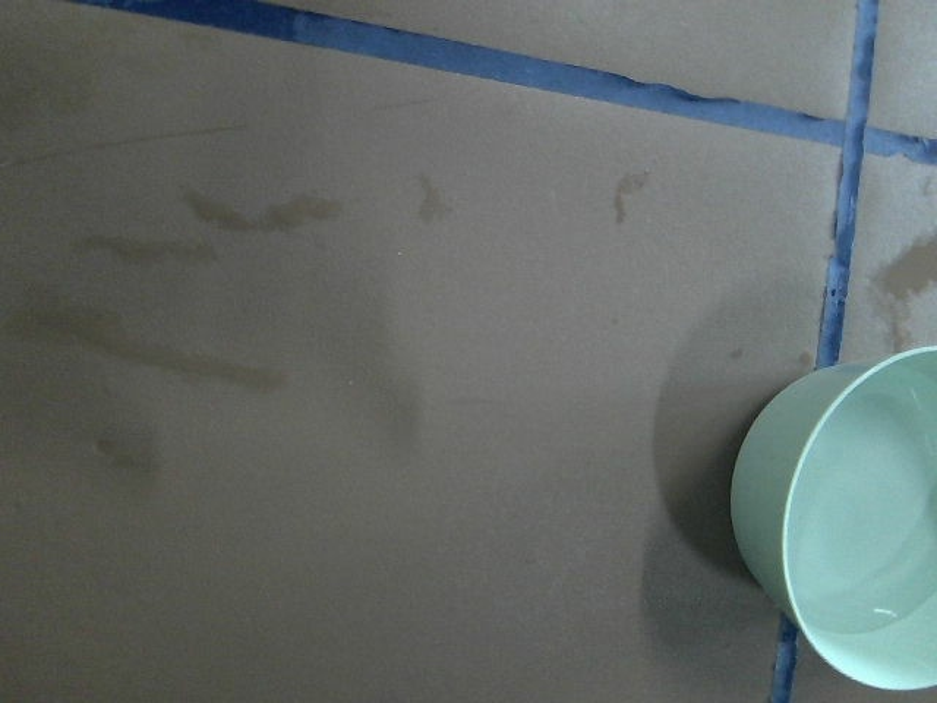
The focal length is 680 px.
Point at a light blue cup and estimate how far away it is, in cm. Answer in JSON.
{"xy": [835, 482], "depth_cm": 26.5}
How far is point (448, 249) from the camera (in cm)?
22.6
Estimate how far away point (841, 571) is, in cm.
26.6
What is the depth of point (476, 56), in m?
0.223
